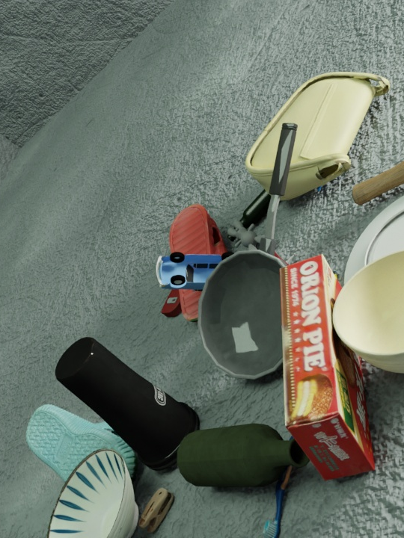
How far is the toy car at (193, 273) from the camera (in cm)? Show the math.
Opposite edges: (155, 263), (216, 267)
True size across the view ~ 9.8 cm
Apparent size = sqrt((216 - 155)**2 + (267 - 263)**2) = 61 px
Focal length ~ 690 px
Distance = focal length * true size / apparent size = 690 * 9.8 / 61 = 110.9 cm
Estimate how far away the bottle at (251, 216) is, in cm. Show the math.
Opposite edges: (270, 196), (229, 240)
True size across the view ~ 10.5 cm
Apparent size = sqrt((270 - 229)**2 + (240 - 196)**2) = 60 px
Distance = focal length * true size / apparent size = 690 * 10.5 / 60 = 120.8 cm
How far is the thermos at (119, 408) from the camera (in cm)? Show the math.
Opposite edges: (59, 359), (179, 444)
True size across the view ~ 20.8 cm
Apparent size = sqrt((179 - 59)**2 + (444 - 359)**2) = 147 px
Distance = focal length * true size / apparent size = 690 * 20.8 / 147 = 97.6 cm
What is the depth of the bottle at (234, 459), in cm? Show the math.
Opposite edges: (176, 459), (306, 455)
True size across the view ~ 15.3 cm
Apparent size = sqrt((306 - 176)**2 + (459 - 455)**2) = 130 px
Distance = focal length * true size / apparent size = 690 * 15.3 / 130 = 81.2 cm
